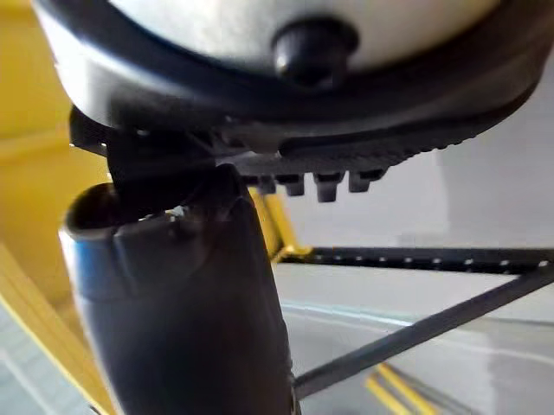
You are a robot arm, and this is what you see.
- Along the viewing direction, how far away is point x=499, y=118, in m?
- 0.061 meters.
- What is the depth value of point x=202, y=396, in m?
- 0.065 meters.
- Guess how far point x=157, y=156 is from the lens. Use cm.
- 6.3 centimeters.
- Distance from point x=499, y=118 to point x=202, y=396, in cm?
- 9.7 centimeters.
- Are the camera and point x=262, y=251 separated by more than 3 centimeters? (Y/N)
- Y.
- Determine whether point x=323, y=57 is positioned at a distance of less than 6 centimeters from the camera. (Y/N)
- Y.
